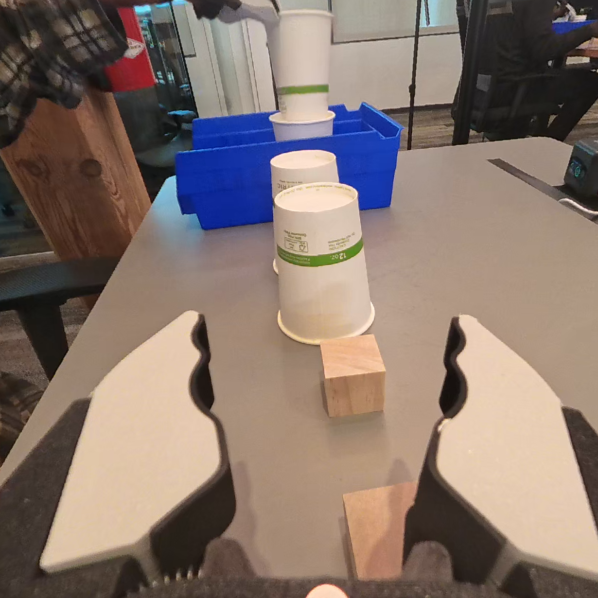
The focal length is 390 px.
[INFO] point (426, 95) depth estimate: 4.986 meters
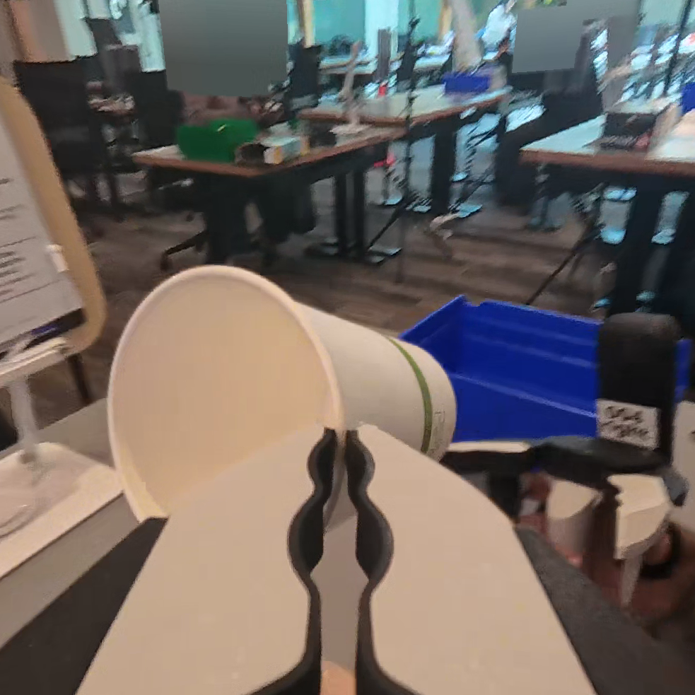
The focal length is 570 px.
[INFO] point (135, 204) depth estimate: 5.161 meters
